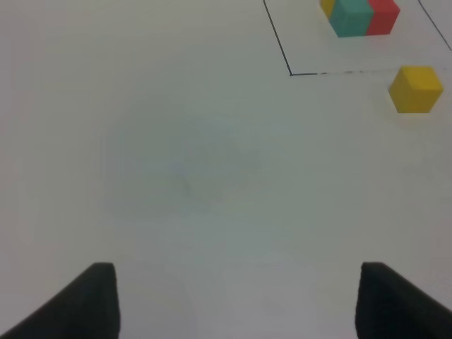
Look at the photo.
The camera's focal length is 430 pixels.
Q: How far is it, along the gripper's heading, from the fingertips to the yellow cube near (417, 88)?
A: 372 millimetres
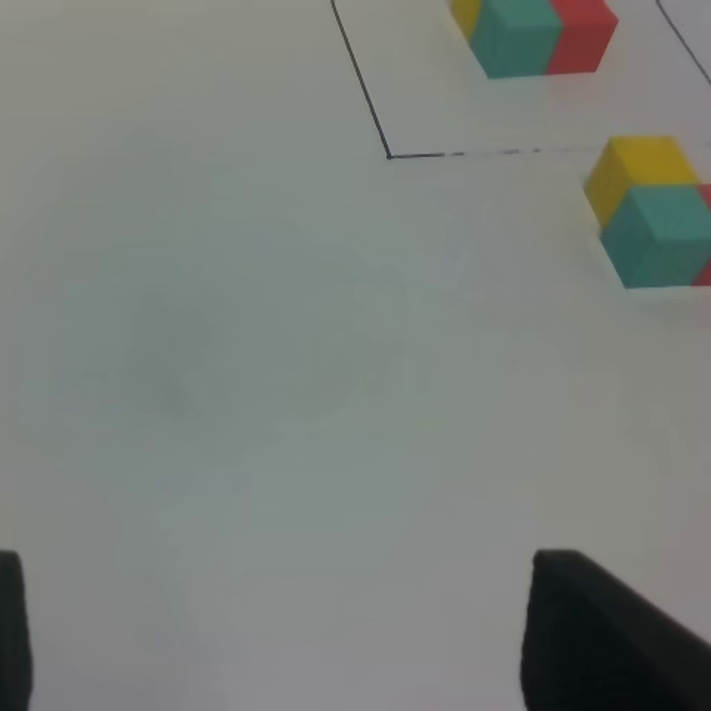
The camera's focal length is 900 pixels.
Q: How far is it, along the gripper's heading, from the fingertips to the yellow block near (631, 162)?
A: 389 millimetres
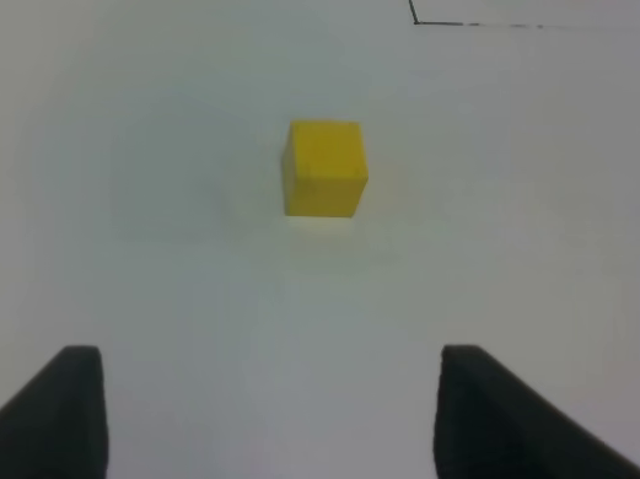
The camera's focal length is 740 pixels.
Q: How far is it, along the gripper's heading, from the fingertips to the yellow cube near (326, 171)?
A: 260 millimetres
